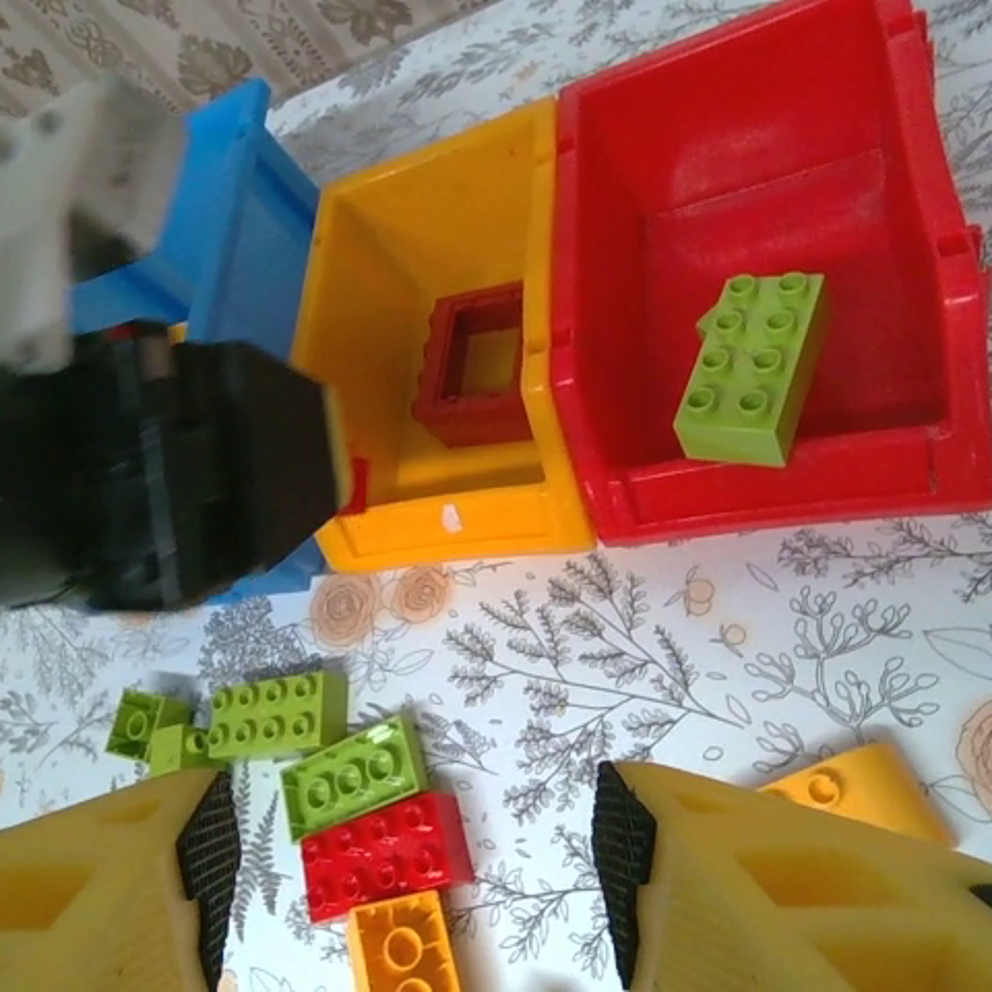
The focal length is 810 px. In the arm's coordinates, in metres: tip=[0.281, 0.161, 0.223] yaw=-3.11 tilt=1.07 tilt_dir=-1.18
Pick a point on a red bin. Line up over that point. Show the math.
Red bin: pixel (771, 507)
Where the gripper would land: (774, 892)
Gap right in the picture ≈ 0.030 m
Gap up in the picture ≈ 0.109 m
Picture right, in the arm's axes = (cos(yaw), sin(yaw)) = (cos(-3.11), sin(-3.11)) = (-1.000, -0.032)
Picture up, in the arm's axes = (-sin(yaw), cos(yaw)) = (0.032, -1.000)
Move = gap right · picture right + gap up · picture up = 0.030 · (-1.000, -0.032) + 0.109 · (0.032, -1.000) = (-0.027, -0.110) m
New position = tip + move = (0.281, 0.161) + (-0.027, -0.110) = (0.254, 0.051) m
Length of the move = √((-0.027)² + (-0.110)²) = 0.113 m
Lined up already (within 0.02 m)? 0.113 ≥ 0.02, so no
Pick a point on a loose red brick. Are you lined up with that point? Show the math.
Loose red brick: pixel (385, 854)
Where the gripper would land: (774, 892)
Gap right in the picture ≈ -0.129 m
Gap up in the picture ≈ 0.018 m
Picture right, in the arm's axes = (cos(yaw), sin(yaw)) = (cos(-3.11), sin(-3.11)) = (-1.000, -0.032)
Picture up, in the arm's axes = (-sin(yaw), cos(yaw)) = (0.032, -1.000)
Move = gap right · picture right + gap up · picture up = -0.129 · (-1.000, -0.032) + 0.018 · (0.032, -1.000) = (0.130, -0.014) m
New position = tip + move = (0.281, 0.161) + (0.130, -0.014) = (0.411, 0.147) m
Length of the move = √(0.130² + (-0.014)²) = 0.131 m
Lined up (within 0.02 m)? 0.131 ≥ 0.02, so no
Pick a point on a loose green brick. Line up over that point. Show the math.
Loose green brick: pixel (354, 776)
Where the gripper would land: (774, 892)
Gap right in the picture ≈ -0.151 m
Gap up in the picture ≈ 0.050 m
Picture right, in the arm's axes = (cos(yaw), sin(yaw)) = (cos(-3.11), sin(-3.11)) = (-1.000, -0.032)
Picture up, in the arm's axes = (-sin(yaw), cos(yaw)) = (0.032, -1.000)
Move = gap right · picture right + gap up · picture up = -0.151 · (-1.000, -0.032) + 0.050 · (0.032, -1.000) = (0.153, -0.045) m
New position = tip + move = (0.281, 0.161) + (0.153, -0.045) = (0.434, 0.116) m
Length of the move = √(0.153² + (-0.045)²) = 0.159 m
Lined up already (within 0.02 m)? 0.159 ≥ 0.02, so no
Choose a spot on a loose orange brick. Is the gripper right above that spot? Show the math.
Loose orange brick: pixel (406, 951)
Where the gripper would land: (774, 892)
Gap right in the picture ≈ -0.120 m
Gap up in the picture ≈ -0.014 m
Picture right, in the arm's axes = (cos(yaw), sin(yaw)) = (cos(-3.11), sin(-3.11)) = (-1.000, -0.032)
Picture up, in the arm's axes = (-sin(yaw), cos(yaw)) = (0.032, -1.000)
Move = gap right · picture right + gap up · picture up = -0.120 · (-1.000, -0.032) + (-0.014) · (0.032, -1.000) = (0.120, 0.018) m
New position = tip + move = (0.281, 0.161) + (0.120, 0.018) = (0.401, 0.179) m
Length of the move = √(0.120² + 0.018²) = 0.121 m
Lined up (within 0.02 m)? 0.121 ≥ 0.02, so no
